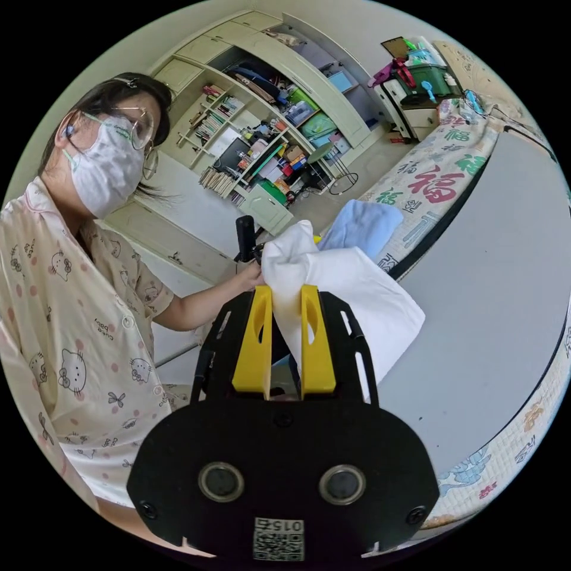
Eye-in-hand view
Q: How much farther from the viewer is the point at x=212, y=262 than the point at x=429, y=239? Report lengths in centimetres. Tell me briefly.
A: About 200 cm further away.
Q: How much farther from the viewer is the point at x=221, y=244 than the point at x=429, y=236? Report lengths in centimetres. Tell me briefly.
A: About 229 cm further away.
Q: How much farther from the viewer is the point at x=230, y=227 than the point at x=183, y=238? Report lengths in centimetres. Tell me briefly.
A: About 35 cm further away.
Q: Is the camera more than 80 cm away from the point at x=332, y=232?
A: no
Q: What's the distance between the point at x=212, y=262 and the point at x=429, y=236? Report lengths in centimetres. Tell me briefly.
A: Straight line: 248 cm.
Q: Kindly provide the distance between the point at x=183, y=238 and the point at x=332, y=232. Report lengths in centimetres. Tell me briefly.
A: Close to 235 cm.
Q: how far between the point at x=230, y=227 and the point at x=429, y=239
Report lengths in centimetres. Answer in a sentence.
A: I get 263 cm.
